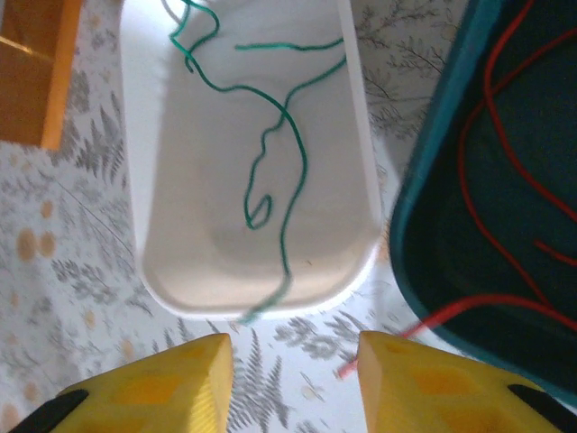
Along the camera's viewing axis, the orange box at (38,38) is 0.374 metres out.
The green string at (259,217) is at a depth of 0.260 metres.
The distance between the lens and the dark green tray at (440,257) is 0.201 metres.
